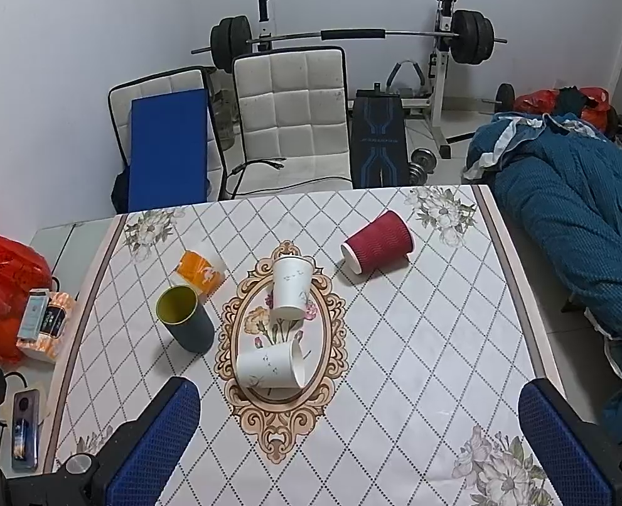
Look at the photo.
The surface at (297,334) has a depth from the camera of 626 millimetres.
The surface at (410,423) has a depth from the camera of 504 millimetres.
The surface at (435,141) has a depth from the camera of 2179 millimetres.
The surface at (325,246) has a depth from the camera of 747 millimetres.
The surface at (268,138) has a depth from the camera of 1429 millimetres.
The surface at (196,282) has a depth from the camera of 656 millimetres.
